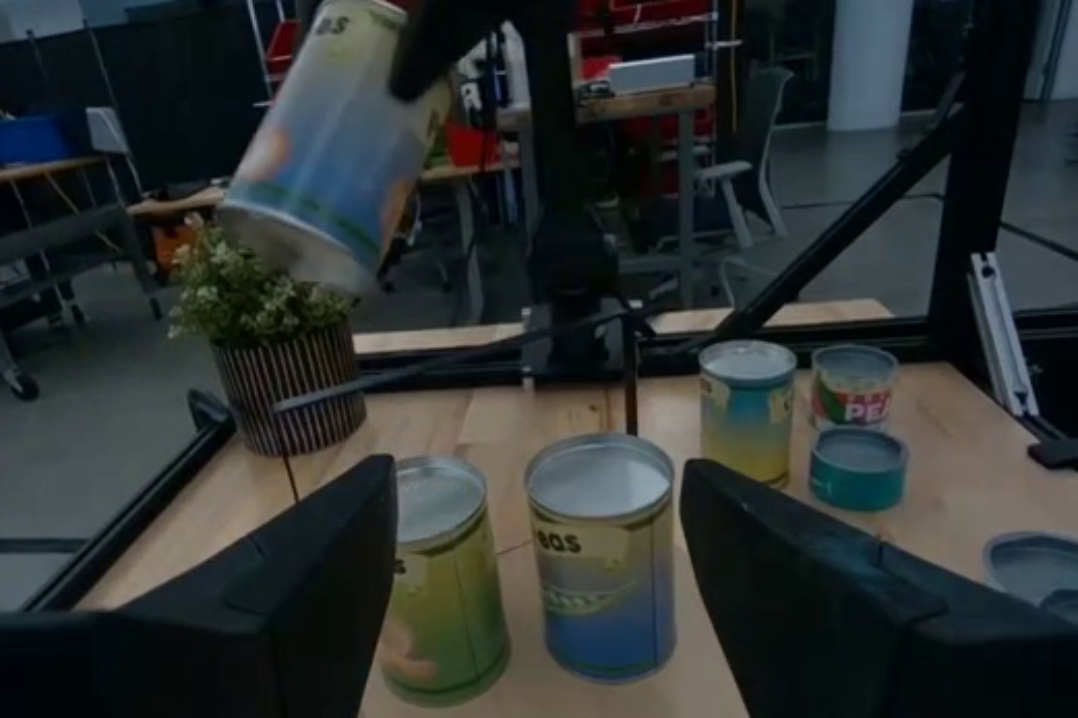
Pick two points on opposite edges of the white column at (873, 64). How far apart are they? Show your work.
True size ~ 47.9 cm
Endpoints: (832, 62), (904, 67)
Size in pixels = sqrt((904 - 832)**2 + (67 - 62)**2) = 72 px
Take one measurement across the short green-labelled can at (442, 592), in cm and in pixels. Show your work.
True size ~ 11.7 cm
Endpoints: (442, 458), (442, 704)
Size in pixels = 704 - 458 = 246 px
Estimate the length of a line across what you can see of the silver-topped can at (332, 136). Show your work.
True size ~ 6.1 cm
Endpoints: (270, 109), (419, 174)
Size in pixels = sqrt((419 - 270)**2 + (174 - 109)**2) = 163 px
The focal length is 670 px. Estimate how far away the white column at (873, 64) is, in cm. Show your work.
Depth = focal length * true size / size in pixels = 670 * 47.9 / 72 = 445.7 cm
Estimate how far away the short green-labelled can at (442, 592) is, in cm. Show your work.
Depth = focal length * true size / size in pixels = 670 * 11.7 / 246 = 31.9 cm
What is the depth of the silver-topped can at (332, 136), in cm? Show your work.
Depth = focal length * true size / size in pixels = 670 * 6.1 / 163 = 25.1 cm
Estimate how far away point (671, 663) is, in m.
0.325
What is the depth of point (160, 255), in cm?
376.2
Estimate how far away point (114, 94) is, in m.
3.839
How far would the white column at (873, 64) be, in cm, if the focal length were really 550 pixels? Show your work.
Depth = focal length * true size / size in pixels = 550 * 47.9 / 72 = 365.9 cm
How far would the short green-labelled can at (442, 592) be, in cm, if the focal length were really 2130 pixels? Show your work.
Depth = focal length * true size / size in pixels = 2130 * 11.7 / 246 = 101.3 cm
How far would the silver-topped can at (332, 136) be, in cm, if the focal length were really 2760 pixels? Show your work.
Depth = focal length * true size / size in pixels = 2760 * 6.1 / 163 = 103.3 cm
